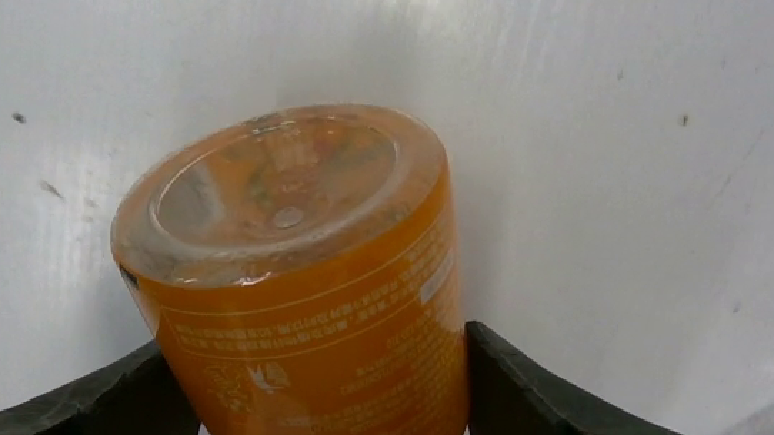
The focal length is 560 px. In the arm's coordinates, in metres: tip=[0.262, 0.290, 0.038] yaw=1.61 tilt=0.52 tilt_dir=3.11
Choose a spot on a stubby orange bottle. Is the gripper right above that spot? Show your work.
Stubby orange bottle: at (284, 254)
Spot straight below the gripper: (334, 333)
Error right in the image ≈ -0.007 m
Error up in the image ≈ 0.040 m
Image right, in the arm's axes = (cos(yaw), sin(yaw)) = (cos(1.61), sin(1.61)) = (-0.039, 0.999)
Image up, in the arm's axes = (-sin(yaw), cos(yaw)) = (-0.999, -0.039)
Move = error right * image right + error up * image up = -0.007 * (-0.039, 0.999) + 0.040 * (-0.999, -0.039) = (-0.040, -0.009) m
New position = tip + move = (0.262, 0.290) + (-0.040, -0.009) = (0.222, 0.281) m
Length of the move = sqrt((-0.040)^2 + (-0.009)^2) = 0.041 m
Lined up (within 0.02 m)? 0.041 >= 0.02, so no
